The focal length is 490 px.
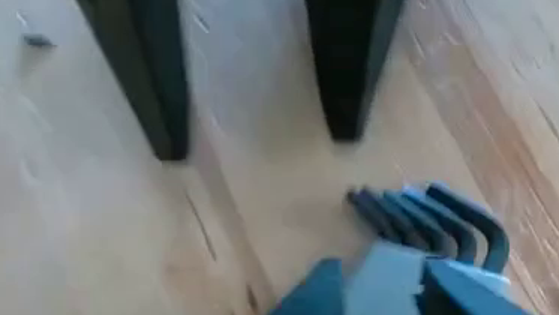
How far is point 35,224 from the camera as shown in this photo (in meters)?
0.140

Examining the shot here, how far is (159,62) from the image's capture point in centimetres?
11.0

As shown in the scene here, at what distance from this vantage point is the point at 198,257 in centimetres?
14.3

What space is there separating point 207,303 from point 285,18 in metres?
0.102

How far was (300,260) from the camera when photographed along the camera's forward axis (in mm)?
147

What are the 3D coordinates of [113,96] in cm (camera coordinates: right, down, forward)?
(-5.0, -1.8, 15.7)

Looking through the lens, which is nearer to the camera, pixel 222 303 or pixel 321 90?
pixel 222 303

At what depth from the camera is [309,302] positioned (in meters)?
0.079

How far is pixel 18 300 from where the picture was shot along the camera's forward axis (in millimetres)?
132

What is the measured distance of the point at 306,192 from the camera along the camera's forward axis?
0.509 ft

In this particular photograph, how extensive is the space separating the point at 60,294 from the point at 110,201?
0.028m

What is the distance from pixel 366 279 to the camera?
13.7cm

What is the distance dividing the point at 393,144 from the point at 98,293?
103mm

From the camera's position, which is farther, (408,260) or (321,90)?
(321,90)

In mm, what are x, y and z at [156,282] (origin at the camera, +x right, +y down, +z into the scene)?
(-34, 35, 138)

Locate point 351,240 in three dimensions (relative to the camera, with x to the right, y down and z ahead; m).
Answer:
(0.023, 0.027, 0.151)

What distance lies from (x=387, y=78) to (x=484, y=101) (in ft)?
0.131

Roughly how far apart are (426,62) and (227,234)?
0.326 ft

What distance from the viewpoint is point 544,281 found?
0.157 metres

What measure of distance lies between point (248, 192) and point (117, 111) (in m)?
0.046
